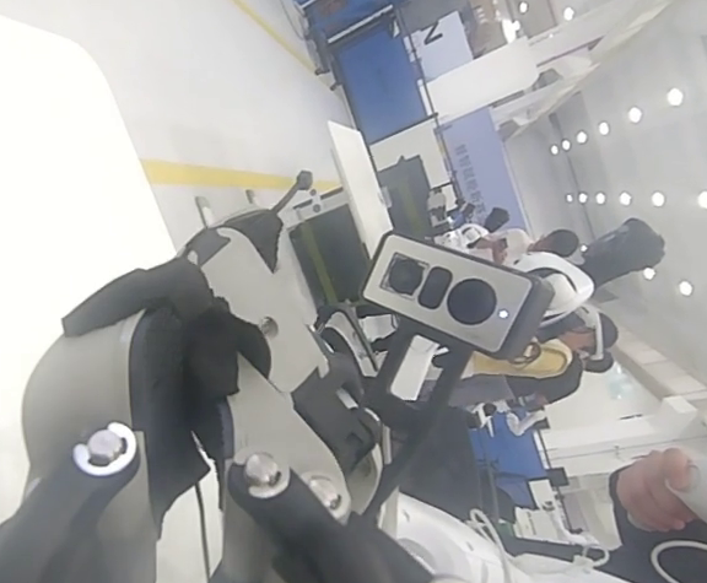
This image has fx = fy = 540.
Question: What depth does the camera see the spot at x=167, y=20 at? Answer in a sentence.
Answer: From the lens, the spot at x=167, y=20 is about 2.76 m away.

Question: Please tell me the depth of the spot at x=668, y=333 as seen from the camera. Answer in a sentence.
Answer: By my estimate, the spot at x=668, y=333 is 8.50 m from the camera.

Question: I'd like the distance from the camera to the spot at x=679, y=341. Answer in a sentence.
Answer: The camera depth at the spot at x=679, y=341 is 8.44 m.

Question: depth of the spot at x=481, y=156
Answer in a sentence.
Answer: The camera is separated from the spot at x=481, y=156 by 7.35 m.

Question: Between the spot at x=253, y=127 and the spot at x=660, y=44, which is at greater depth? Answer in a sentence.
Answer: Of the spot at x=253, y=127 and the spot at x=660, y=44, the more distant from the viewpoint is the spot at x=660, y=44.

Question: Let me know the depth of the spot at x=328, y=220. Answer in a sentence.
Answer: Measured from the camera, the spot at x=328, y=220 is 2.45 m away.

Question: Straight-line distance, the spot at x=328, y=220 to the spot at x=167, y=20? Answer in a sentence.
Answer: The distance from the spot at x=328, y=220 to the spot at x=167, y=20 is 1.41 m.

